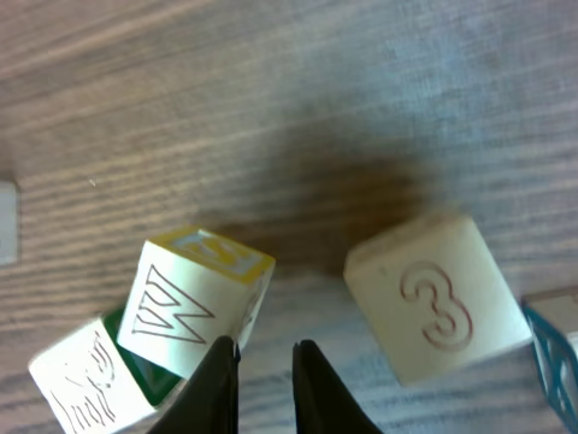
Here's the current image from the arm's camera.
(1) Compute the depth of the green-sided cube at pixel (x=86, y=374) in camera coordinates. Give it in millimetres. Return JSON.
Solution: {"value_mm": 109}
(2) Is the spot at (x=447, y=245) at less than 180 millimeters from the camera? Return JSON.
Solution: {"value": true}
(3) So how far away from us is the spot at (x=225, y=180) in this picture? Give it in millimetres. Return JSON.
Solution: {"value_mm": 124}
